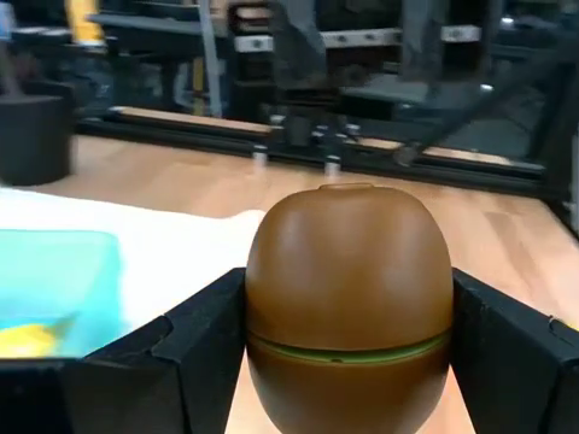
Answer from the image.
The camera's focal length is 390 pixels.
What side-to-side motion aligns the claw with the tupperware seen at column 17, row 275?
208 mm left

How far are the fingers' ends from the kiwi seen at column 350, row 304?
33 mm

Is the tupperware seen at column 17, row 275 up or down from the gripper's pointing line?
down

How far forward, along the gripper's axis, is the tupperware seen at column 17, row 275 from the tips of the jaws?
135 mm

